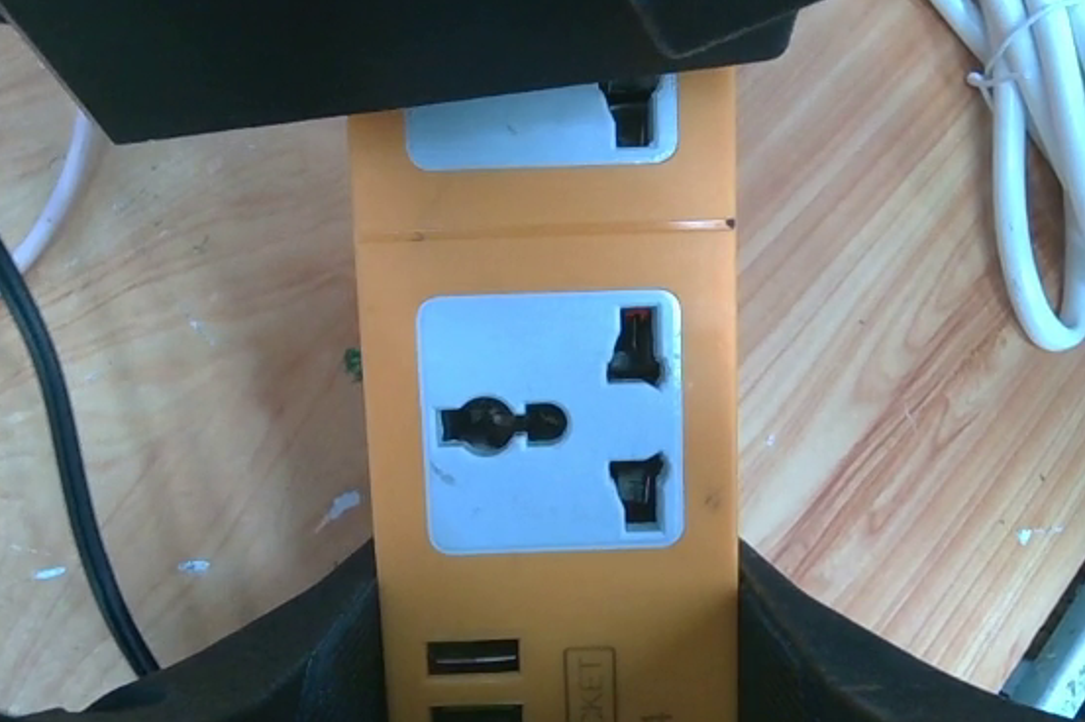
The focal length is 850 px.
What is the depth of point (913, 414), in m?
0.201
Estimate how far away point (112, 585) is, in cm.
13.6
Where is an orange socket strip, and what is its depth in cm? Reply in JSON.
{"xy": [558, 652], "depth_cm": 11.4}
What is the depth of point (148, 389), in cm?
14.1
